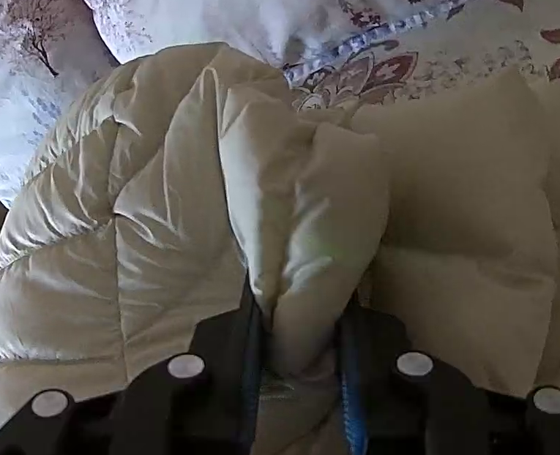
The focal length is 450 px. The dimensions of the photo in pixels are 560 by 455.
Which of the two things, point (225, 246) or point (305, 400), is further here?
point (225, 246)

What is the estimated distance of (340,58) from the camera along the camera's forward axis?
30.0 centimetres

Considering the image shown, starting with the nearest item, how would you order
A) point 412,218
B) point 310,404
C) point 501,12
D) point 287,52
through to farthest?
point 310,404 < point 412,218 < point 501,12 < point 287,52

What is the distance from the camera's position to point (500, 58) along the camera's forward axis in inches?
8.61

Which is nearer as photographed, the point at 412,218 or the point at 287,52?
the point at 412,218

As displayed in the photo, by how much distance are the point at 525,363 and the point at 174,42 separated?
0.306 m

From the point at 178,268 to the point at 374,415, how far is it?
79mm

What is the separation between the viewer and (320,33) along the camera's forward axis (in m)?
0.273

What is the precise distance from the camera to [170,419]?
0.228 feet

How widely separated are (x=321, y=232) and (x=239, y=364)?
36 millimetres

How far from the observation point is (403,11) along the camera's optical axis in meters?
0.259

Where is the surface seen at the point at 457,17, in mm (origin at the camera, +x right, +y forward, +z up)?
(116, 254, 135)

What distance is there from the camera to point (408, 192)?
12.1cm

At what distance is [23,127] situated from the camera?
0.450 metres

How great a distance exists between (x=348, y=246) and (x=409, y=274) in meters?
0.023

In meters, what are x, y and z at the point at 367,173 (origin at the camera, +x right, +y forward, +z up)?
(0.022, 0.110, 0.013)

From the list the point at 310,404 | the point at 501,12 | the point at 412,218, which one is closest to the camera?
the point at 310,404

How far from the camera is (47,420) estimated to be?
2.68 inches

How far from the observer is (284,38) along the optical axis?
280mm

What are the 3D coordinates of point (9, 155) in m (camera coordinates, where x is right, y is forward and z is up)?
(-0.350, 0.500, 0.082)

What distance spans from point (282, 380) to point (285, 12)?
9.29 inches

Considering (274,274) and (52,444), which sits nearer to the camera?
(52,444)
